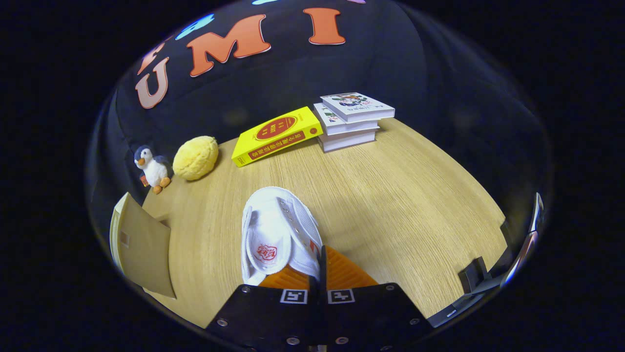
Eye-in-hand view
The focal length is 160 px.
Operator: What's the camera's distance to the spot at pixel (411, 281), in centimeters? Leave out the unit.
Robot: 16.0
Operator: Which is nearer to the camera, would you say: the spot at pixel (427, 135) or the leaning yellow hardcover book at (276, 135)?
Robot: leaning yellow hardcover book at (276, 135)
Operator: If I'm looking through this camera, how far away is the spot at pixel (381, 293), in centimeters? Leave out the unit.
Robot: 6.1
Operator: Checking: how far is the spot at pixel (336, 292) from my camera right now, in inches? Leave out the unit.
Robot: 2.6
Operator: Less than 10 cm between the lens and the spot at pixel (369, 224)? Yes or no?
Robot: No.
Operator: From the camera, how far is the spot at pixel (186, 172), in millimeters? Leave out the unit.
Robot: 359
